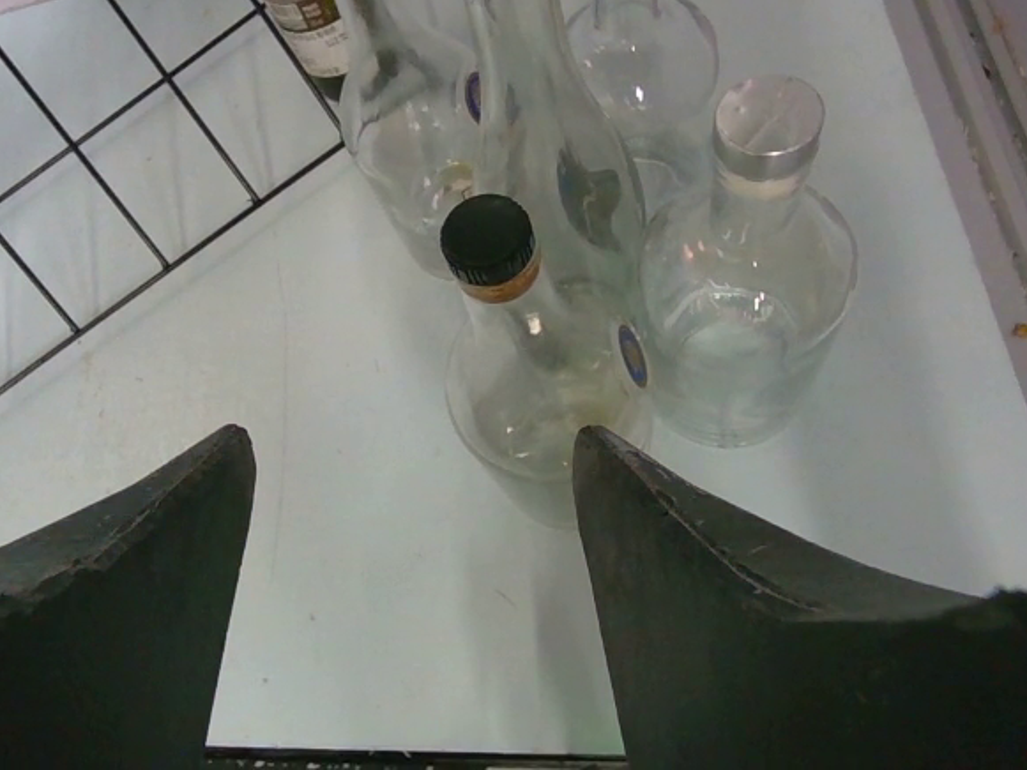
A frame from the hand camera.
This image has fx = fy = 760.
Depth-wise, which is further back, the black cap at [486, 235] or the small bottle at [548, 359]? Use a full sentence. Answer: For the black cap at [486, 235] versus the small bottle at [548, 359], the deeper object is the small bottle.
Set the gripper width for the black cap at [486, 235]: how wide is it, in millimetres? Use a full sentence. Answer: The real width of the black cap at [486, 235] is roughly 27 millimetres.
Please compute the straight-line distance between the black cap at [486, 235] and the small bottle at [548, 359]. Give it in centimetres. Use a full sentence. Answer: The straight-line distance between the black cap at [486, 235] and the small bottle at [548, 359] is 7.1 centimetres.
